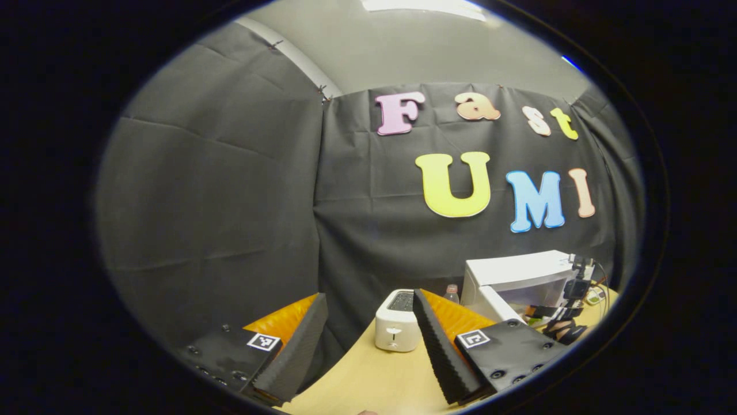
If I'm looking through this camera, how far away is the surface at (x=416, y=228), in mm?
Around 760 mm.
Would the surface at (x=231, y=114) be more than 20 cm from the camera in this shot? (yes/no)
yes
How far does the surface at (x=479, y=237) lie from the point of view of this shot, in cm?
The surface at (x=479, y=237) sits about 68.9 cm away.
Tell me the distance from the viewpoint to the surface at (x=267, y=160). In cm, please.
62.2 cm or so.
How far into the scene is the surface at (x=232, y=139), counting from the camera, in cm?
About 46.4 cm from the camera.
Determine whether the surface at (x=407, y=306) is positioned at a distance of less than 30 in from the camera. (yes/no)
yes
